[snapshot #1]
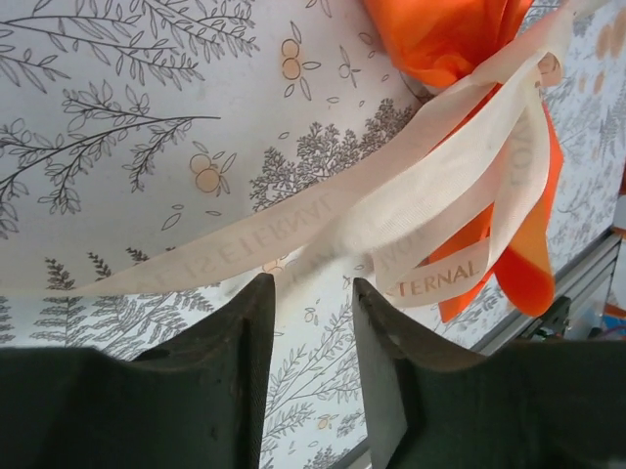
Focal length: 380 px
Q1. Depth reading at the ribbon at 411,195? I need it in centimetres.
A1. From where the picture was taken, the ribbon at 411,195 is about 16.1 centimeters away.

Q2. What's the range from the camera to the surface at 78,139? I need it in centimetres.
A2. The surface at 78,139 appears at a camera distance of 12.5 centimeters.

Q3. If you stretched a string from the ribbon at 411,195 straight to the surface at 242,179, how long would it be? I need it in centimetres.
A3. The actual distance between the ribbon at 411,195 and the surface at 242,179 is close to 7.3 centimeters.

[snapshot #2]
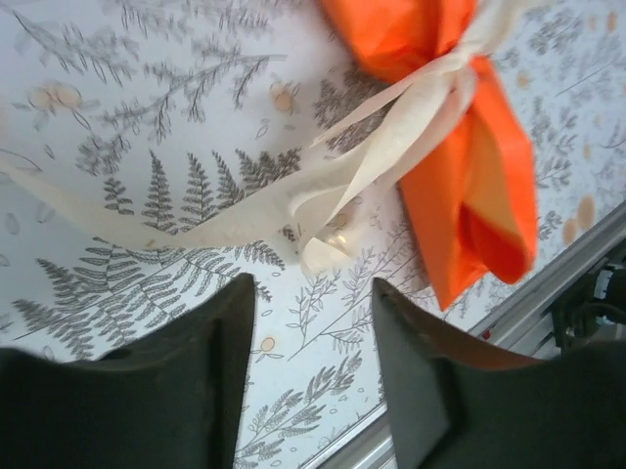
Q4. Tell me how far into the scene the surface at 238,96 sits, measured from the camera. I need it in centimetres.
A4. The surface at 238,96 is at a depth of 20.4 centimeters.

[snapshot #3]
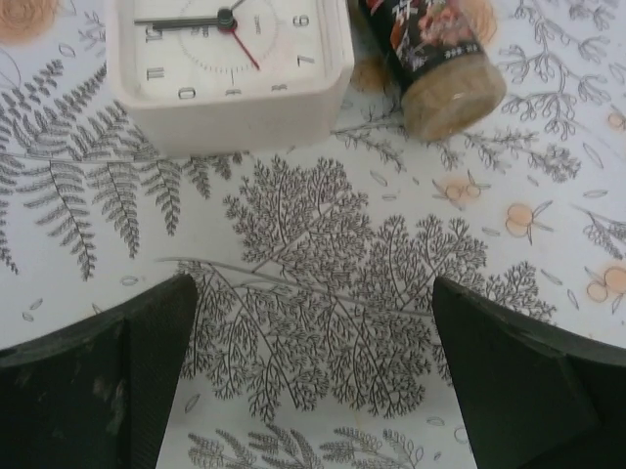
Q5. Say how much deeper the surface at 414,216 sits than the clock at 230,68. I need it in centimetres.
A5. Relative to the camera, the surface at 414,216 is deeper than the clock at 230,68 by 2.2 centimeters.

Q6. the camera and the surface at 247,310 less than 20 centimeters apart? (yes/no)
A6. yes

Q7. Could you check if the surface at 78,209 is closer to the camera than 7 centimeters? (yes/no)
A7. no

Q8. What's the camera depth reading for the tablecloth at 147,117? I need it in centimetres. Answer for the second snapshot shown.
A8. Seen from the camera, the tablecloth at 147,117 lies at a depth of 18.1 centimeters.

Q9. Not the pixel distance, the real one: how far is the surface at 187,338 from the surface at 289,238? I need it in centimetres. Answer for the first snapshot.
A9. Measured in 3D, the distance from the surface at 187,338 to the surface at 289,238 is 10.4 centimeters.

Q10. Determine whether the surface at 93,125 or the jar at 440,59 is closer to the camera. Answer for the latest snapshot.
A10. Comparing how far the surface at 93,125 and the jar at 440,59 are from the camera, the nearer is the jar at 440,59.

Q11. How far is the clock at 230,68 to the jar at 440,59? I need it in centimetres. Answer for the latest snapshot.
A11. Measured in 3D, the distance from the clock at 230,68 to the jar at 440,59 is 7.8 centimeters.

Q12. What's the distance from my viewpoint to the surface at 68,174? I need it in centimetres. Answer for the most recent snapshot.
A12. The estimated depth of the surface at 68,174 from the camera is 16.5 centimeters.

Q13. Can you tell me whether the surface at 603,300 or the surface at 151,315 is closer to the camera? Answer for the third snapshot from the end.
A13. Out of the surface at 603,300 and the surface at 151,315, closest to the camera is the surface at 151,315.

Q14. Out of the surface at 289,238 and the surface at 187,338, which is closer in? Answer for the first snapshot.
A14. Comparing how far the surface at 289,238 and the surface at 187,338 are from the camera, the nearer is the surface at 187,338.

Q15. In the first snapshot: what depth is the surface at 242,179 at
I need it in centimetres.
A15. The surface at 242,179 lies at roughly 16.6 centimeters from the camera.

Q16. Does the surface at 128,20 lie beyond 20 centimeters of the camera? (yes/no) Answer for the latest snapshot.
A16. no

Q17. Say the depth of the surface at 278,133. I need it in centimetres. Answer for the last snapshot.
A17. The surface at 278,133 is at a depth of 15.8 centimeters.

